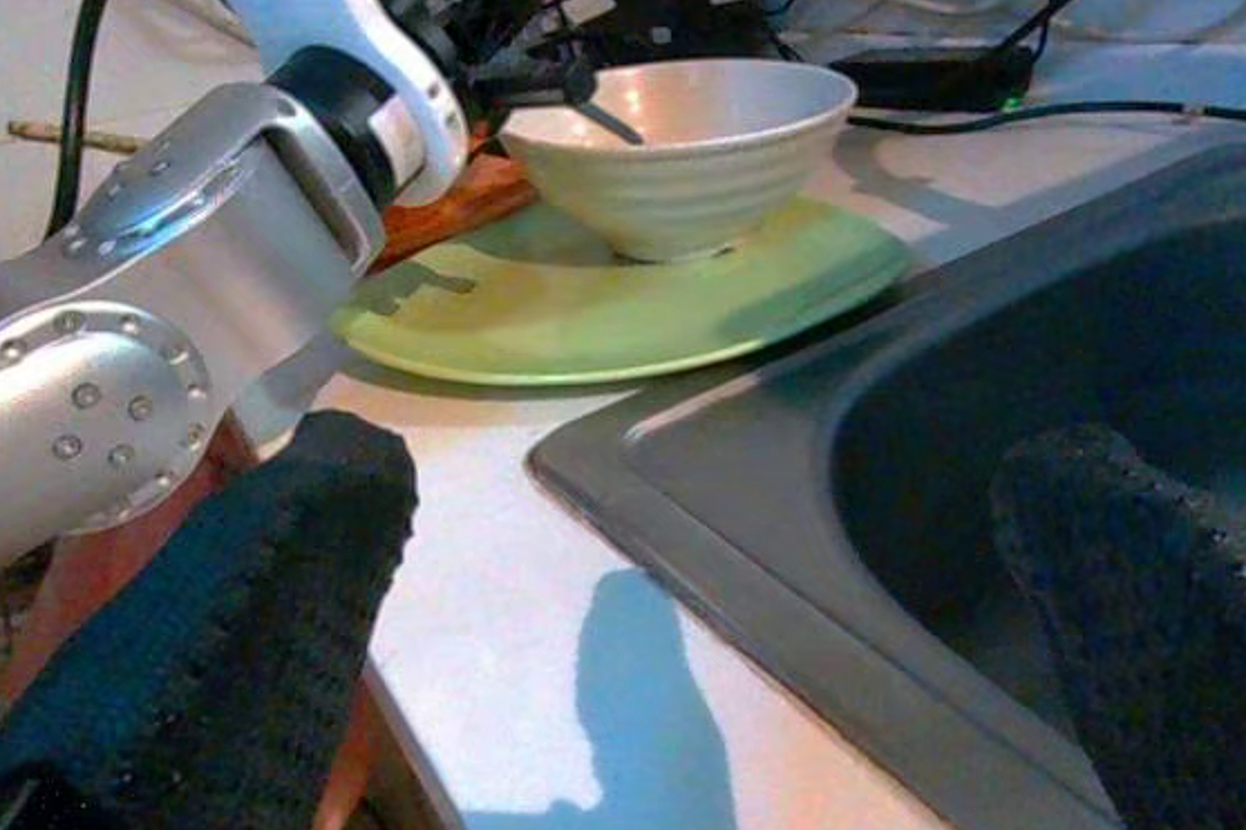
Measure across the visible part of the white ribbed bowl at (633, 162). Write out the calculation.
Physical span ≈ 12.7 cm
Edge pixels: (526, 170), (828, 150)
Span in pixels = √((828 - 526)² + (170 - 150)²) = 303 px
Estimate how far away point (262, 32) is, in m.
0.266
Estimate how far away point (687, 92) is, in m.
0.458
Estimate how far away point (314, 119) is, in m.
0.243
